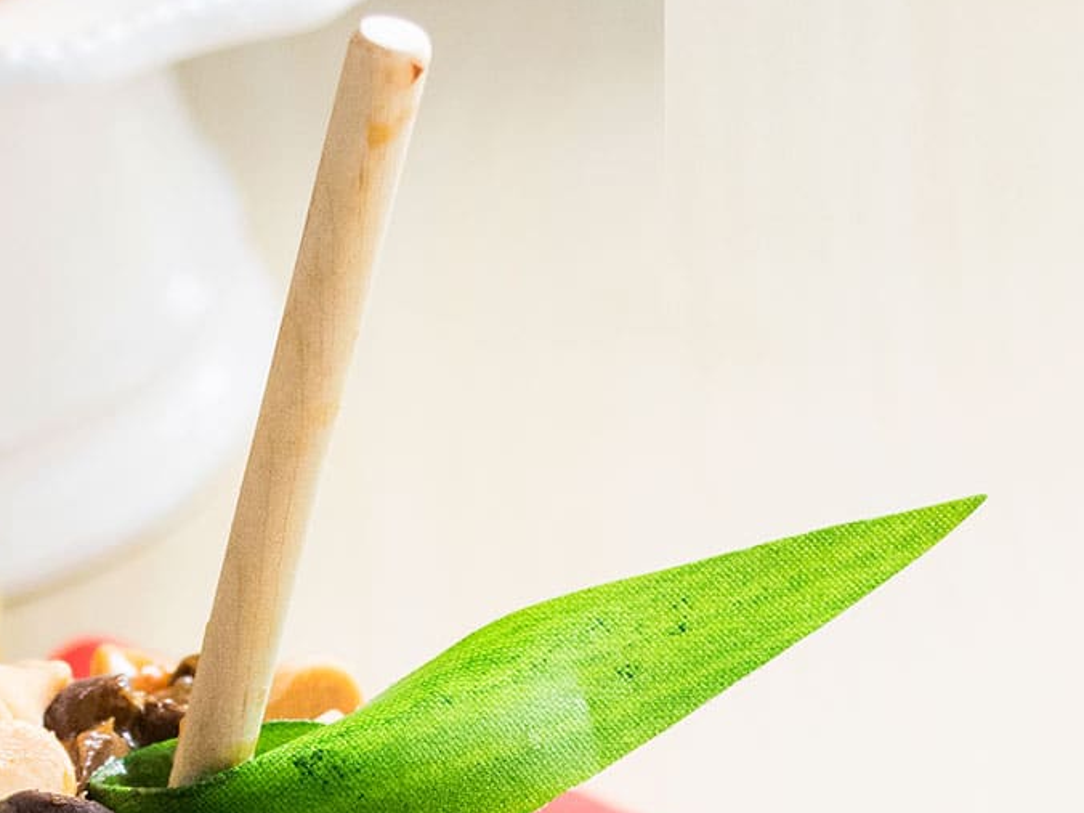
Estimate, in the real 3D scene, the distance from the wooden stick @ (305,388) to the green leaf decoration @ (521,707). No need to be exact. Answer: 36 mm
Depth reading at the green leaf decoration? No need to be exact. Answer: 370 mm
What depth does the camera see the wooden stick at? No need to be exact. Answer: 350 mm
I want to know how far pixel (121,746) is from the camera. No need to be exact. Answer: 397 mm
